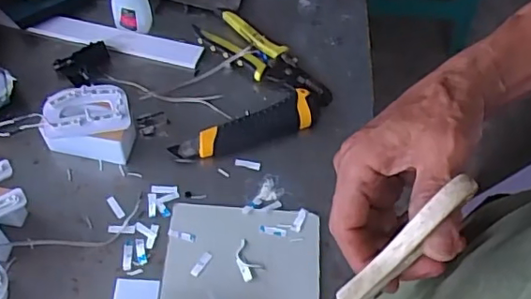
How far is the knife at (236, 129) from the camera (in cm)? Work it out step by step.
Opposite edges: (176, 159), (314, 99)
Real size across the line of sight ≈ 15.7 cm
Apparent size = √((314 - 176)² + (159 - 99)²) = 150 px
Focal length ≈ 560 px
Depth = focal length × real size / apparent size = 560 × 15.7 / 150 = 58.6 cm
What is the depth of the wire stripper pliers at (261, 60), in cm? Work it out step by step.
Opposite edges: (203, 28), (320, 107)
Real size across the line of sight ≈ 15.9 cm
Apparent size = √((320 - 203)² + (107 - 28)²) = 141 px
Depth = focal length × real size / apparent size = 560 × 15.9 / 141 = 63.1 cm
